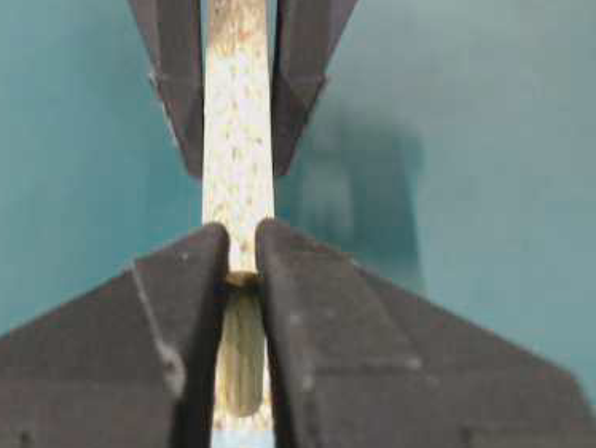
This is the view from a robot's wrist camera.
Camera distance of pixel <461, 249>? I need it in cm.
About 28.2 cm
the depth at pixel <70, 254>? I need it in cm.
About 27.9 cm
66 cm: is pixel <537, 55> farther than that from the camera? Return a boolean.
False
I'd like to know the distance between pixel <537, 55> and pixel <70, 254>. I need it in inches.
About 6.6 in
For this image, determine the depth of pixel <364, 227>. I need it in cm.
About 28.8 cm
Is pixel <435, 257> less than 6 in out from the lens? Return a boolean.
False
